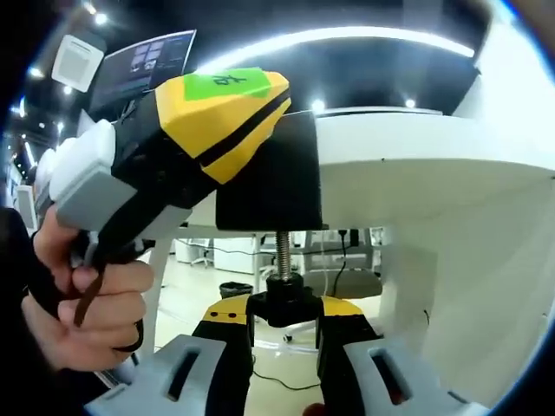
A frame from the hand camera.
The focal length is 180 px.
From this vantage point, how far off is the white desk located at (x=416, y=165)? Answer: The white desk located at (x=416, y=165) sits about 2.6 in away.
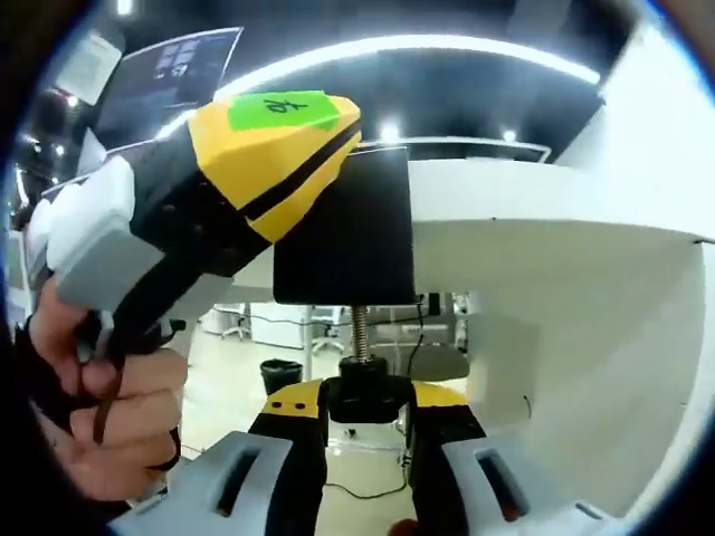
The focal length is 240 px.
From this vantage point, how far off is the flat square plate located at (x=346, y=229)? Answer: The flat square plate located at (x=346, y=229) sits about 3.3 in away.
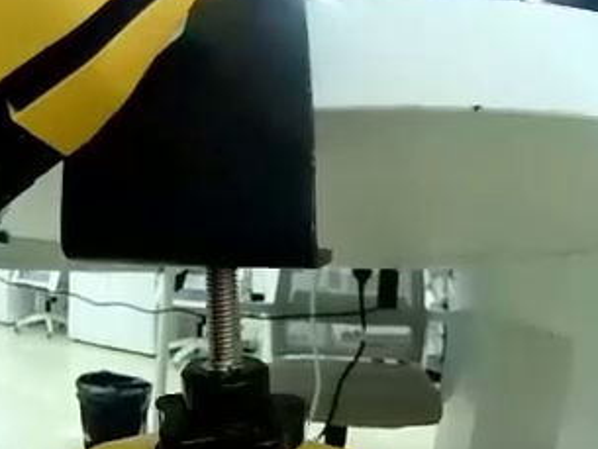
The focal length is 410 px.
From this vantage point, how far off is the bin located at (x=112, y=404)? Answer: The bin located at (x=112, y=404) sits about 43.9 in away.
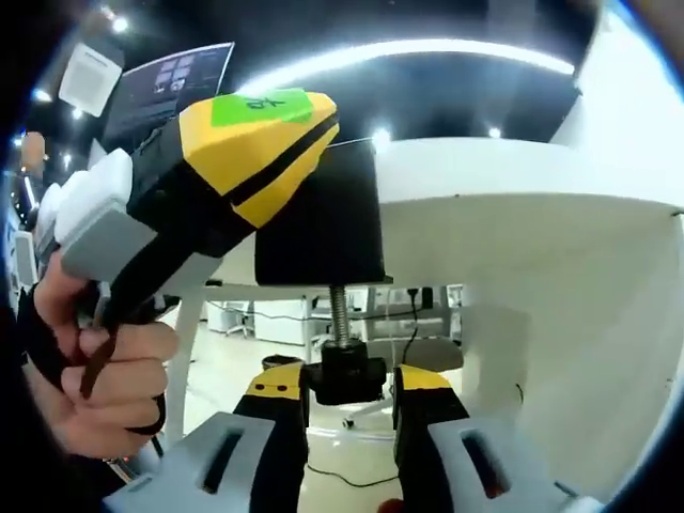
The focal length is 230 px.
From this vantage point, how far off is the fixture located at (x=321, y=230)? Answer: The fixture located at (x=321, y=230) sits about 3.0 in away.
